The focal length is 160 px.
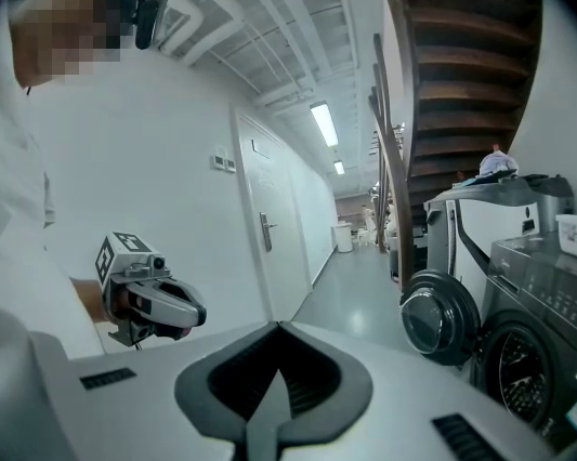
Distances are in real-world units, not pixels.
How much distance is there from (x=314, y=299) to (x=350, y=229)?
2.51m

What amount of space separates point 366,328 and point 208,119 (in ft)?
6.70

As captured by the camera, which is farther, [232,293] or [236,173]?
[236,173]

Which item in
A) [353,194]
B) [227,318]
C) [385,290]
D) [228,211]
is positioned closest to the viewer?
[227,318]

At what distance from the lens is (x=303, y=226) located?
2267 millimetres

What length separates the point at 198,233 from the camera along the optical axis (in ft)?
2.47

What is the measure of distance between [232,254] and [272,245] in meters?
0.51

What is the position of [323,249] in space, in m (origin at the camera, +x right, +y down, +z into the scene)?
(0.692, 0.372, 3.174)

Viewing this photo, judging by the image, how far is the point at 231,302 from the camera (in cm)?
86.2

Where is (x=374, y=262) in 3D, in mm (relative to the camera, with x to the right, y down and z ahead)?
(1718, 618, 3004)

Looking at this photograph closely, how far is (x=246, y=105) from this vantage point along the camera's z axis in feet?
4.36

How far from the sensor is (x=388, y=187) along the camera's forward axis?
2.23 meters

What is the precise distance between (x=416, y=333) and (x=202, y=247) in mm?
1210

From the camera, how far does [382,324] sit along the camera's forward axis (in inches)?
48.40

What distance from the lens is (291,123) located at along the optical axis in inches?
89.27

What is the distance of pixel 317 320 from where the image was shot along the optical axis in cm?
149.8

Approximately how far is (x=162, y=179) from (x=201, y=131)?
0.44 m

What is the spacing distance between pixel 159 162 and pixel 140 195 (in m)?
0.19

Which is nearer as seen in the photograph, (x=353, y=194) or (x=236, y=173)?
(x=236, y=173)

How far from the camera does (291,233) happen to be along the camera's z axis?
1846 mm

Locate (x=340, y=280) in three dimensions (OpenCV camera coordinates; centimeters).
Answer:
(83.1, 79.0, 243.6)

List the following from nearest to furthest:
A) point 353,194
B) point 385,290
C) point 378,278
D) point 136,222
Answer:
point 136,222 → point 385,290 → point 378,278 → point 353,194

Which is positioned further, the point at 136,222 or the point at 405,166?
the point at 405,166
